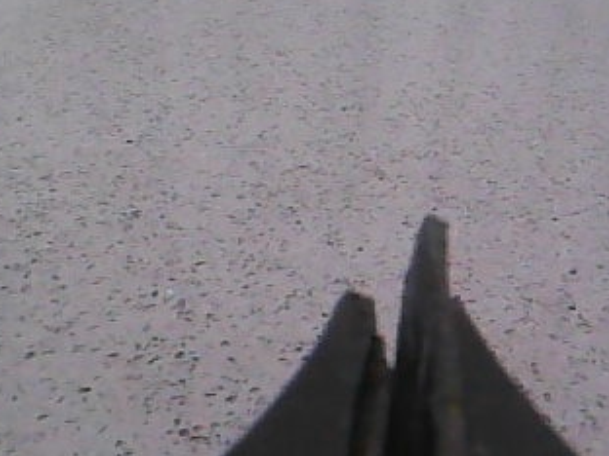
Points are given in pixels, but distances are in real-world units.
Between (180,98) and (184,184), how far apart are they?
8.1 cm

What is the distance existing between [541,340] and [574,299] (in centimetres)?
2.4

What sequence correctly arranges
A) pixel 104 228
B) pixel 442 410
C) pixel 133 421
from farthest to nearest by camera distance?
pixel 104 228 > pixel 133 421 > pixel 442 410

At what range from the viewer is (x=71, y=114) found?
1.296 ft

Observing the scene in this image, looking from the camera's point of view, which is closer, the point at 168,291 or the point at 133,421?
the point at 133,421

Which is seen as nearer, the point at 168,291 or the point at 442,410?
the point at 442,410

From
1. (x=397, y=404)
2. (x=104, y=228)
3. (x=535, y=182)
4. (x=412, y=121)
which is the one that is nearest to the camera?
(x=397, y=404)

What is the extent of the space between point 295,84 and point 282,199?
0.110 m

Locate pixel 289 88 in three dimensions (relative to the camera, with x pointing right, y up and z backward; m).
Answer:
(-0.007, 0.062, -0.422)

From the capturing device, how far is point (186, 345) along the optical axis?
0.852ft

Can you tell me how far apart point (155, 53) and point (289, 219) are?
0.175 meters

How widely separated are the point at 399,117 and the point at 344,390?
0.306m

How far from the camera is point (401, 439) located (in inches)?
4.28

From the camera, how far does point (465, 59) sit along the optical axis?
45.9cm

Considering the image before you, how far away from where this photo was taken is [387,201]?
329 millimetres

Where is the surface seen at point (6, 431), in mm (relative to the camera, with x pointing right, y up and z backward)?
(-67, -46, -233)

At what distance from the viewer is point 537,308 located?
0.273 m

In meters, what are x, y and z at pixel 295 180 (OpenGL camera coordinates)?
(-0.003, 0.017, -0.344)

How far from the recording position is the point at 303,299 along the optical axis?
0.912ft

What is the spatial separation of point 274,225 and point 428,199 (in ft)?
0.183

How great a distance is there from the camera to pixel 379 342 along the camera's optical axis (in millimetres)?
120

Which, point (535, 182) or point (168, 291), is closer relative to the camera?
point (168, 291)

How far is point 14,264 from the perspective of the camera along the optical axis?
0.295 m
